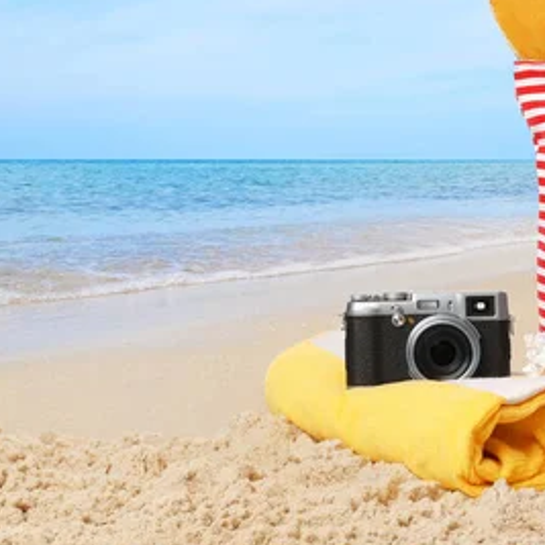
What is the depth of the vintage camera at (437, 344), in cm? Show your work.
Edges: (343, 342), (510, 330)
Real size ≈ 31.8 cm
Size in the image = √((510 - 343)² + (342 - 330)²) = 167 px
Focal length ≈ 1210 px
Distance = focal length · real size / size in the image = 1210 · 31.8 / 167 = 230.4 cm
